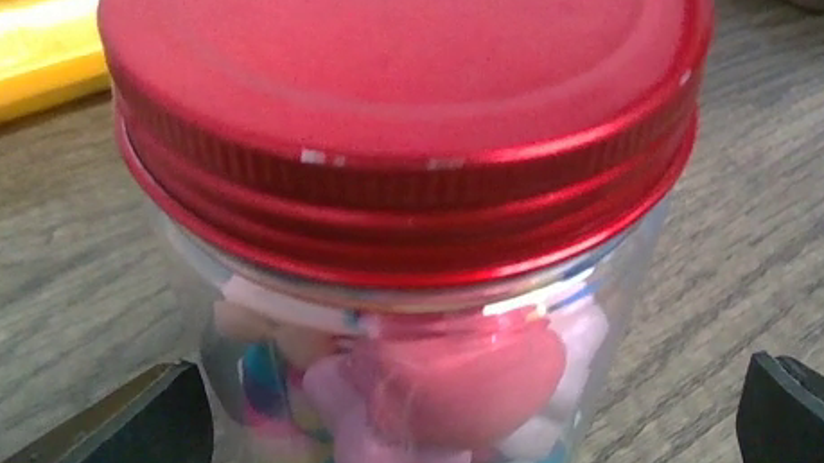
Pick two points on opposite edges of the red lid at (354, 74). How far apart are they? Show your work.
Actual span ≈ 5.2 cm
Edge pixels: (112, 74), (699, 74)
Apparent span = 699 - 112 = 587 px
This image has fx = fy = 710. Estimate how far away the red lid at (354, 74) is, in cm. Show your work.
Depth = focal length × actual span / apparent span = 710 × 5.2 / 587 = 6.3 cm
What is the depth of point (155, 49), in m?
0.061
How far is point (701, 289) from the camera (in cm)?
20.1
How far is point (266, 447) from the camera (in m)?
0.092
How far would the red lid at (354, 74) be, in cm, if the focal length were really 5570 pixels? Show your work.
Depth = focal length × actual span / apparent span = 5570 × 5.2 / 587 = 49.3 cm
